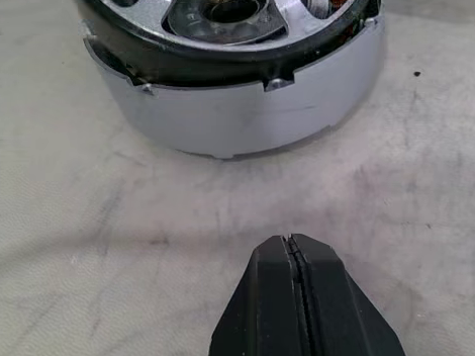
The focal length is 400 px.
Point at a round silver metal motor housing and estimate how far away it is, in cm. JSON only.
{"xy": [257, 71], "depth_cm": 9.6}
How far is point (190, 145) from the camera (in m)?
0.112
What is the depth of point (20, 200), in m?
0.124
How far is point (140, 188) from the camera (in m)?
0.119
